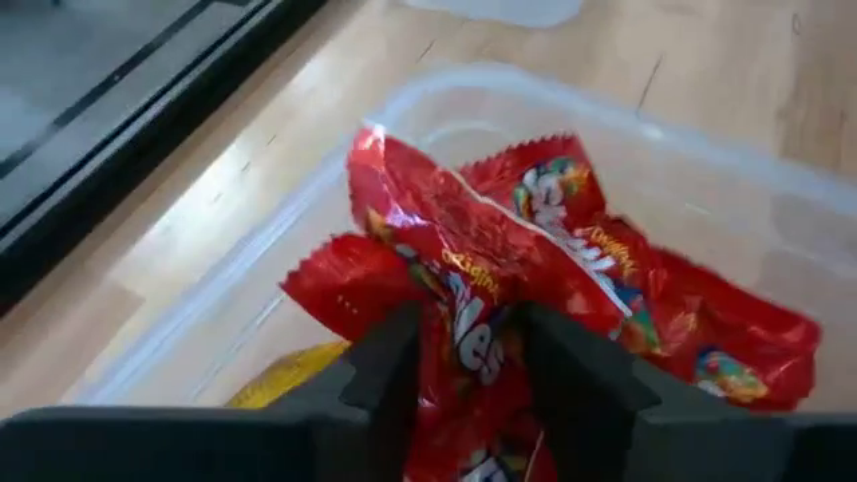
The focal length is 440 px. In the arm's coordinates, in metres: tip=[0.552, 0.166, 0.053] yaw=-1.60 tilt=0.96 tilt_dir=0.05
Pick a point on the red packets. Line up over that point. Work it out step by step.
Red packets: pixel (496, 255)
Going straight down, the gripper lands at: (472, 320)
Gap right in the image ≈ 0.006 m
Gap up in the image ≈ 0.007 m
Image right, in the arm's axes = (cos(yaw), sin(yaw)) = (cos(-1.60), sin(-1.60)) = (-0.029, -1.000)
Image up, in the arm's axes = (-sin(yaw), cos(yaw)) = (1.000, -0.029)
Move = gap right × image right + gap up × image up = 0.006 × (-0.029, -1.000) + 0.007 × (1.000, -0.029) = (0.007, -0.006) m
New position = tip + move = (0.552, 0.166) + (0.007, -0.006) = (0.559, 0.160) m
Distance to move = √(0.007² + (-0.006)²) = 0.009 m
Lined up already (within 0.02 m)? 0.009 < 0.02, so yes
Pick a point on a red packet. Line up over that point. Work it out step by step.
Red packet: pixel (461, 261)
Going straight down, the gripper lands at: (472, 320)
Gap right in the image ≈ -0.002 m
Gap up in the image ≈ 0.004 m
Image right, in the arm's axes = (cos(yaw), sin(yaw)) = (cos(-1.60), sin(-1.60)) = (-0.029, -1.000)
Image up, in the arm's axes = (-sin(yaw), cos(yaw)) = (1.000, -0.029)
Move = gap right × image right + gap up × image up = -0.002 × (-0.029, -1.000) + 0.004 × (1.000, -0.029) = (0.004, 0.002) m
New position = tip + move = (0.552, 0.166) + (0.004, 0.002) = (0.556, 0.168) m
Distance to move = √(0.004² + 0.002²) = 0.004 m
Lined up already (within 0.02 m)? 0.004 < 0.02, so yes
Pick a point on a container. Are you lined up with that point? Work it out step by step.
Container: pixel (750, 174)
Going straight down, the gripper lands at: (472, 320)
Gap right in the image ≈ 0.119 m
Gap up in the image ≈ 0.081 m
Image right, in the arm's axes = (cos(yaw), sin(yaw)) = (cos(-1.60), sin(-1.60)) = (-0.029, -1.000)
Image up, in the arm's axes = (-sin(yaw), cos(yaw)) = (1.000, -0.029)
Move = gap right × image right + gap up × image up = 0.119 × (-0.029, -1.000) + 0.081 × (1.000, -0.029) = (0.078, -0.121) m
New position = tip + move = (0.552, 0.166) + (0.078, -0.121) = (0.630, 0.045) m
Distance to move = √(0.078² + (-0.121)²) = 0.144 m
Lined up (within 0.02 m)? 0.144 ≥ 0.02, so no
